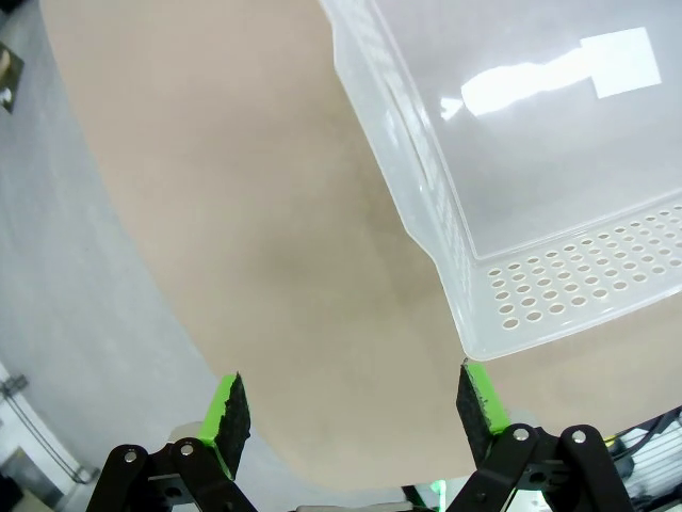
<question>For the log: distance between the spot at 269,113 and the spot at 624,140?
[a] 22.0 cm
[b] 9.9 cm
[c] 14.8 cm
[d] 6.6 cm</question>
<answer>[a]</answer>
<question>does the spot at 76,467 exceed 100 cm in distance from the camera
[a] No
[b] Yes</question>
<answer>[b]</answer>
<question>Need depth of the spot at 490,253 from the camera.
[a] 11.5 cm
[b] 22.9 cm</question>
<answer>[b]</answer>
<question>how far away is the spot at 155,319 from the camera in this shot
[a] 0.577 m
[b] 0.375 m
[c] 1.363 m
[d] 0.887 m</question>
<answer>[c]</answer>
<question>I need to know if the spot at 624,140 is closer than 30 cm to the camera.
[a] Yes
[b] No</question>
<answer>[a]</answer>
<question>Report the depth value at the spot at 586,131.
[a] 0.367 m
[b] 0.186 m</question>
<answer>[b]</answer>
